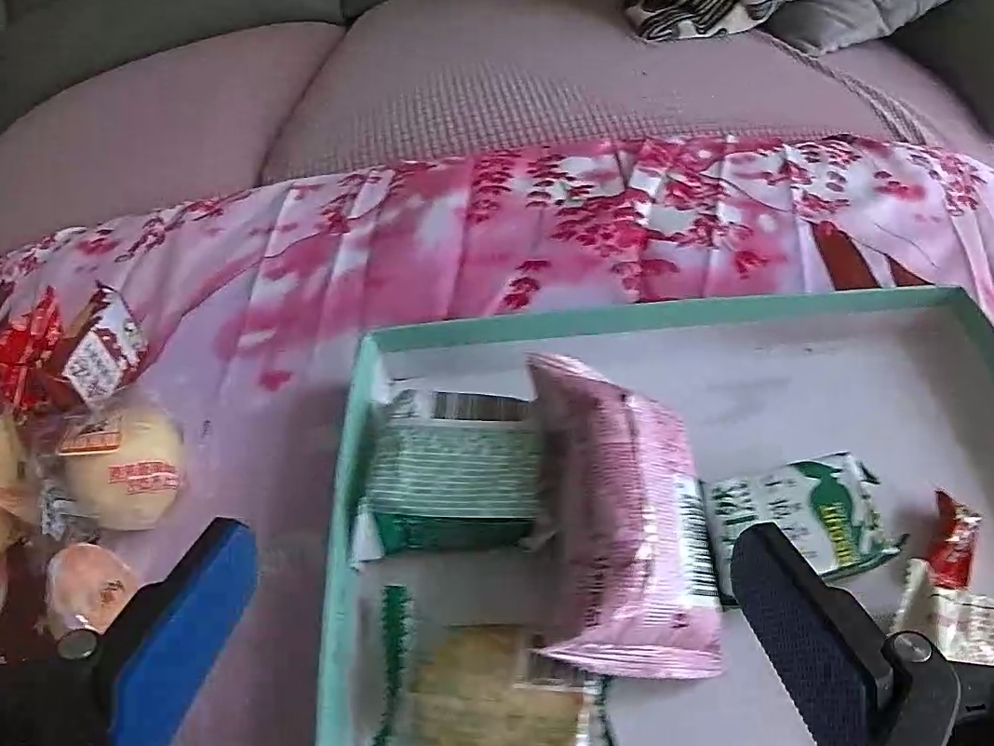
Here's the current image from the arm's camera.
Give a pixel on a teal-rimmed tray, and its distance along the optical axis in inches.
[665, 312], 9.1 inches

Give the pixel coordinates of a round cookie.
[494, 703]

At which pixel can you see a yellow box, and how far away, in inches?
No yellow box in view.

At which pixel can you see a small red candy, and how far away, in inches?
[955, 536], 6.1 inches

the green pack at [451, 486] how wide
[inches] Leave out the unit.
2.2

